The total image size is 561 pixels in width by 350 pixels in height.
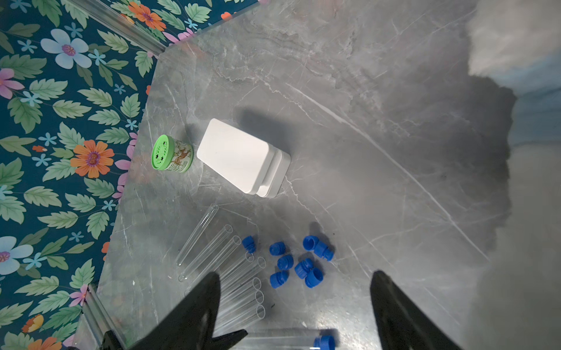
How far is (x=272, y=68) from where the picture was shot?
0.344 m

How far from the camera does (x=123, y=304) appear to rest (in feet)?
1.532

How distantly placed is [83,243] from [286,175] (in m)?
0.709

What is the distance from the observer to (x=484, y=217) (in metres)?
0.166

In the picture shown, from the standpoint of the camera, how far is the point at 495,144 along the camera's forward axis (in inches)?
6.73

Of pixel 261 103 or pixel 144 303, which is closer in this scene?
pixel 261 103

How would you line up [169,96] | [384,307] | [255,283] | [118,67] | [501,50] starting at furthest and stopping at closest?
1. [118,67]
2. [169,96]
3. [255,283]
4. [501,50]
5. [384,307]

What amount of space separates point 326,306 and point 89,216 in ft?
2.432

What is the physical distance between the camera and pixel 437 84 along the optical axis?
0.669 feet

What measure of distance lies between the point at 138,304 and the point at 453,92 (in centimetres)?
65.0

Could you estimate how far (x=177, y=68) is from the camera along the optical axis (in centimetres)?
55.8

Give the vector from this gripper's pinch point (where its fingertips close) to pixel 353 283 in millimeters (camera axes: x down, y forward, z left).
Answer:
(62, 115, -67)

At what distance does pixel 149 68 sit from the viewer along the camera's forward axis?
664 mm

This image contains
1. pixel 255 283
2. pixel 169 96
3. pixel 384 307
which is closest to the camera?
pixel 384 307

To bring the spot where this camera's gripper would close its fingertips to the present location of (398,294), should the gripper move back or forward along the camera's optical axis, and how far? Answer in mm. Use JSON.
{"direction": "back", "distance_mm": 19}

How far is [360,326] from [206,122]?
415 millimetres

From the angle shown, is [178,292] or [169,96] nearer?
[178,292]

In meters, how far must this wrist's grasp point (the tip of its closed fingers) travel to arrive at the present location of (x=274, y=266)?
0.186

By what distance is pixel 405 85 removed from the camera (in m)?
0.220

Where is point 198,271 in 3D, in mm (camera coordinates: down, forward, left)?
(165, 345, 160)

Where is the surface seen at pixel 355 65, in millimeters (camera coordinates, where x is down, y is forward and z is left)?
(-129, 259, -86)

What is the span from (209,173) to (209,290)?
1.033 ft

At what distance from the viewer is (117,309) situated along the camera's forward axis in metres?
0.478

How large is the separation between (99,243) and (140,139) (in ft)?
1.098

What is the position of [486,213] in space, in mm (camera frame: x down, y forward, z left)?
(34, 166, -166)

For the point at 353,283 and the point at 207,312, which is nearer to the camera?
the point at 207,312

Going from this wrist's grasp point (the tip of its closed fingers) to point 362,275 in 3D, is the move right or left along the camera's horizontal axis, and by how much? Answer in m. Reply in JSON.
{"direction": "right", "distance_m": 0.076}
